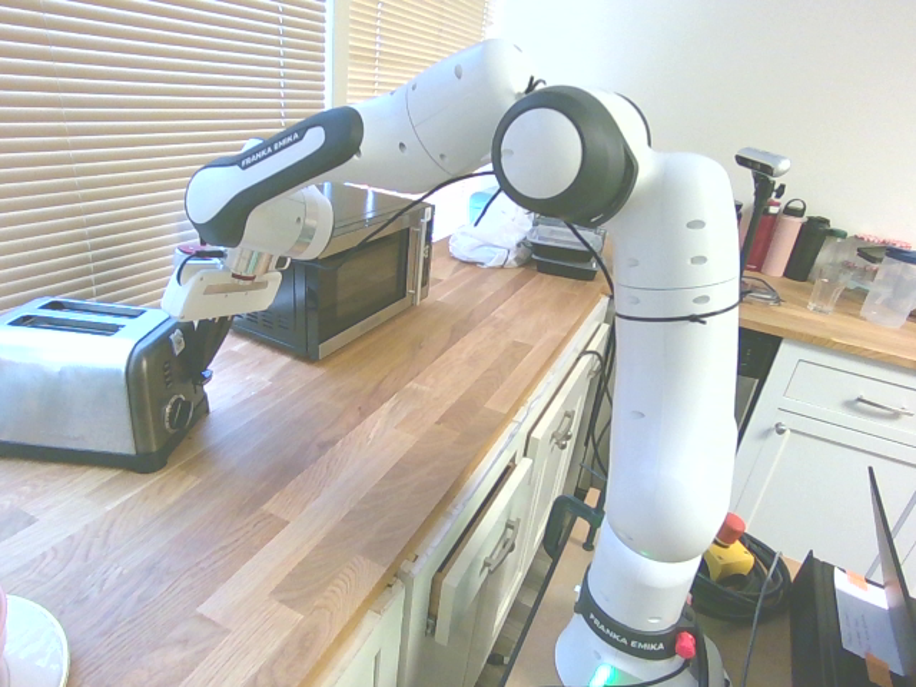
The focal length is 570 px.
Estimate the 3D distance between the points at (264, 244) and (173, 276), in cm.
14.5
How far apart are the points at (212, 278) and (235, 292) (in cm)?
6.3
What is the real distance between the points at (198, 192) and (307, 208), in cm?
12.4
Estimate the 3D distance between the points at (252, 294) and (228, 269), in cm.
8.1
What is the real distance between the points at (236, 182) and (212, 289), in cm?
21.0
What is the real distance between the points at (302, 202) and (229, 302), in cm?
21.2
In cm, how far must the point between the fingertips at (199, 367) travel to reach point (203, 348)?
4.1
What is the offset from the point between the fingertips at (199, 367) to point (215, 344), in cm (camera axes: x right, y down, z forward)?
2.9, -3.5, -1.2
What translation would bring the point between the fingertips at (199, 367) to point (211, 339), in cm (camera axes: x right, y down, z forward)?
2.9, -4.1, -2.6
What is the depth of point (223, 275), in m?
0.77
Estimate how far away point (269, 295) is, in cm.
89.7
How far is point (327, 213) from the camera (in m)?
0.73
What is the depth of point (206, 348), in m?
0.83
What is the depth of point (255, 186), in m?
0.60
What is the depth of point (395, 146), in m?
0.56
